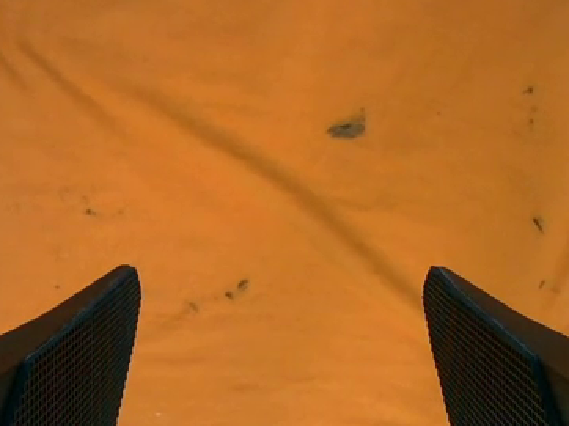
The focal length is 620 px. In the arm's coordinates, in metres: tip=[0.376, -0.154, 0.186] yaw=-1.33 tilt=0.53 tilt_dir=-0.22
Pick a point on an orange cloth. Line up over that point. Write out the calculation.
Orange cloth: at (290, 66)
Going straight down, the gripper lands at: (194, 106)
Error right in the picture ≈ 0.047 m
Error up in the picture ≈ 0.017 m
Picture right, in the arm's axes = (cos(yaw), sin(yaw)) = (cos(-1.33), sin(-1.33)) = (0.238, -0.971)
Picture up, in the arm's axes = (-sin(yaw), cos(yaw)) = (0.971, 0.238)
Move = error right × picture right + error up × picture up = 0.047 × (0.238, -0.971) + 0.017 × (0.971, 0.238) = (0.028, -0.042) m
New position = tip + move = (0.376, -0.154) + (0.028, -0.042) = (0.404, -0.196) m
Distance to move = √(0.028² + (-0.042)²) = 0.050 m
Lined up to begin with (within 0.02 m)? 0.050 ≥ 0.02, so no
